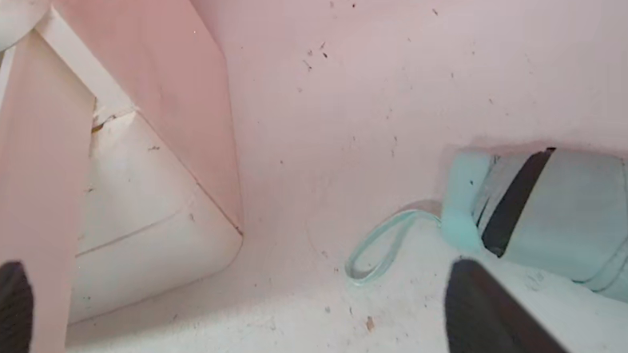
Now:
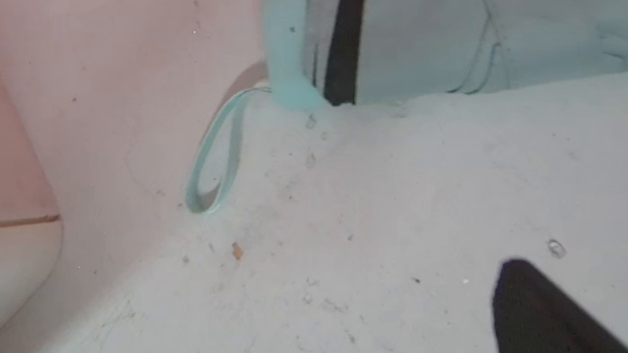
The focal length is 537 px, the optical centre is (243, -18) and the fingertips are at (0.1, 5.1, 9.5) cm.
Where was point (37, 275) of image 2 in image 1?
[215, 264]
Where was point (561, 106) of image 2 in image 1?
out of view
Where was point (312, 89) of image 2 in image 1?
[474, 228]
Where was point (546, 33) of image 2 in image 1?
out of view
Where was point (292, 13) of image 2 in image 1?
[474, 171]
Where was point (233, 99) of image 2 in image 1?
[405, 213]
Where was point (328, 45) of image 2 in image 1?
[496, 203]
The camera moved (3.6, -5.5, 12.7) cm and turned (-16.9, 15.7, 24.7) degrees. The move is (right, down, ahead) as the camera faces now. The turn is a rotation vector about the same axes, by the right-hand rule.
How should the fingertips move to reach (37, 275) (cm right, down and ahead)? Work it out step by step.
In image 1: (215, 264)
Lens distortion: small
Corrected for the turn = (215, 264) rotated by (16.9, -15.7, -24.7) degrees = (158, 109)
Shift in y = 109 − 275 = -166 px
Pixels from centre = 109 − (-18) = 127 px
Depth = (focal length × move down − pixels from centre × move ahead) / shift = (537 × (-5.5) − 127 × 12.7) / (-166) = (-2953.5 − 1612.9) / (-166) = -4566.4 / (-166) = 27.5 cm
Right of the camera ≈ -10.5 cm
Down from the camera ≈ 14.0 cm
Offset = (right, down, depth) − fingertips = (-10.5, 14.0, 27.5) − (0.1, 5.1, 9.5) = (-10.6, 8.9, 18.0) cm
Between the fingers? no
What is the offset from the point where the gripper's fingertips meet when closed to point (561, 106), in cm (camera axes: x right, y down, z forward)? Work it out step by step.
In image 1: out of view, so can't triangulate
Depth ≈ 21.2 cm
Right of the camera ≈ 12.6 cm
Down from the camera ≈ 4.6 cm
Offset = (right, down, depth) − fingertips = (12.6, 4.6, 21.2) − (0.1, 5.1, 9.5) = (12.5, -0.5, 11.7) cm
Between the fingers? no
